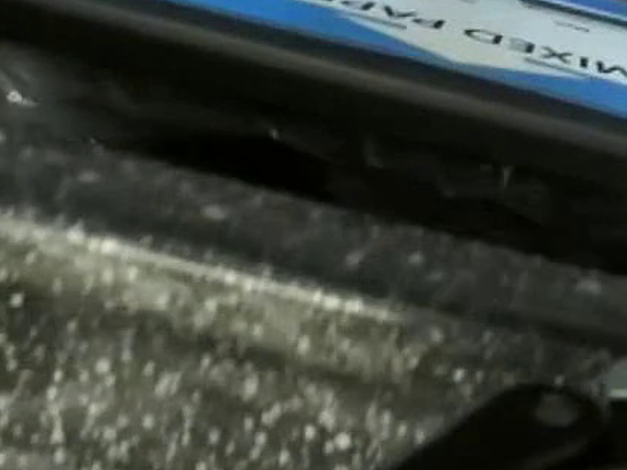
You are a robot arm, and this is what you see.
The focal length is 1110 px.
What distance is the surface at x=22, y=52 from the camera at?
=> ~0.40 m.
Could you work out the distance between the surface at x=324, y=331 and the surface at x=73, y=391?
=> ~0.05 m.
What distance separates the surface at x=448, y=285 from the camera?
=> ~0.20 m.
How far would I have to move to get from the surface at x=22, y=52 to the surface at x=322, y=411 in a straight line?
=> ~0.24 m.
